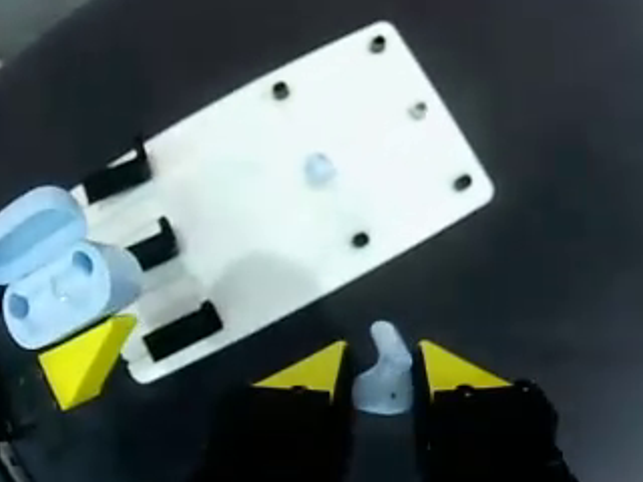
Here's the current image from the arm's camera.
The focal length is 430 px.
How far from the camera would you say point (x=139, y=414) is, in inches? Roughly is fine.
11 in

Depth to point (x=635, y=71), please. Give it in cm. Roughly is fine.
28 cm

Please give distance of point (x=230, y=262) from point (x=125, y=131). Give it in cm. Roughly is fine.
14 cm

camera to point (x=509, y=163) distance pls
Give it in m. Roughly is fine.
0.28 m

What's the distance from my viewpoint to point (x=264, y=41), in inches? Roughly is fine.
12 in

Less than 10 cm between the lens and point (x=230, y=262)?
No

